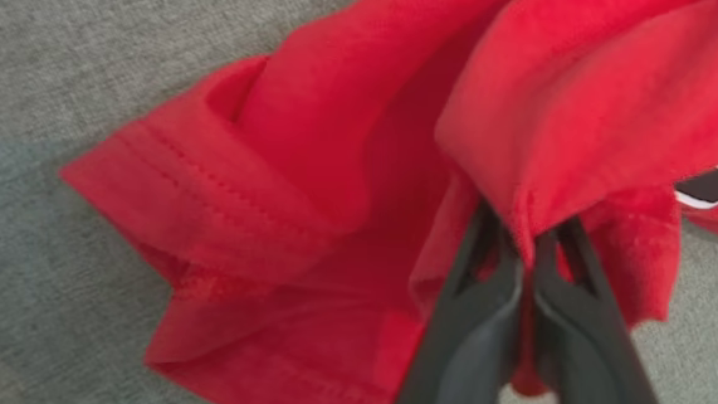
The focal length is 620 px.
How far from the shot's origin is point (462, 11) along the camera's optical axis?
0.147 meters

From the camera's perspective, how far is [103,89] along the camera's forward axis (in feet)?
0.474

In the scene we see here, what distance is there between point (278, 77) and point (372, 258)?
4.7 cm

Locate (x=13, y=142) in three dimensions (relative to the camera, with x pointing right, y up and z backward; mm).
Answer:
(-68, 12, -141)

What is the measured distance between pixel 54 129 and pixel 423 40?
0.262 feet

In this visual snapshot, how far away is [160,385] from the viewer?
15.4cm

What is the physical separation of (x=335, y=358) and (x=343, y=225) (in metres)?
0.034

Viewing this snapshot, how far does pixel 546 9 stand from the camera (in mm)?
134

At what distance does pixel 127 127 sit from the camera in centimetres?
13.3

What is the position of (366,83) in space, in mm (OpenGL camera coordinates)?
(2, 28, -148)

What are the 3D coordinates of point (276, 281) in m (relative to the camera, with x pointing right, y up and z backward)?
(-0.018, -0.018, -0.148)

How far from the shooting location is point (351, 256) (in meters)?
0.151

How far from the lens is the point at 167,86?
14.8 centimetres

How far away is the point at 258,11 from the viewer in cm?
15.1

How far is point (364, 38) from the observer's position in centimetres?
14.4

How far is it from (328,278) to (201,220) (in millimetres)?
32
